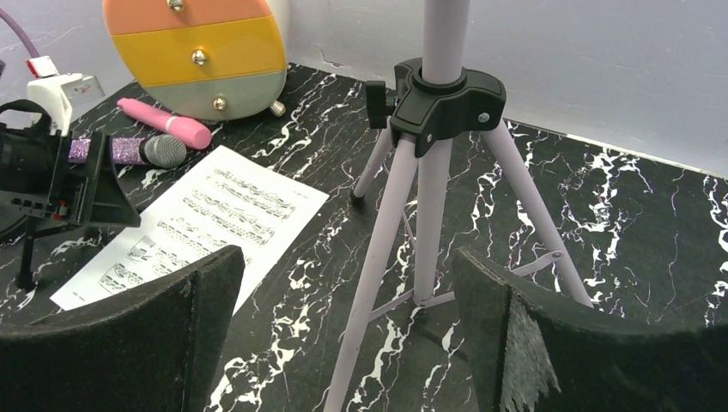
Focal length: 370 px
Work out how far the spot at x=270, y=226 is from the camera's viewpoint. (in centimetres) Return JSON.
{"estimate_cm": 49.8}
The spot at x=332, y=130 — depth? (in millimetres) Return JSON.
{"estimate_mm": 605}
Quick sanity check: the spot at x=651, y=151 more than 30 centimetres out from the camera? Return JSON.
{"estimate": true}
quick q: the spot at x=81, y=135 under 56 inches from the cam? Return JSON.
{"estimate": true}
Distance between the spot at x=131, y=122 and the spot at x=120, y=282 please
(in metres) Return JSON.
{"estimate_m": 0.339}
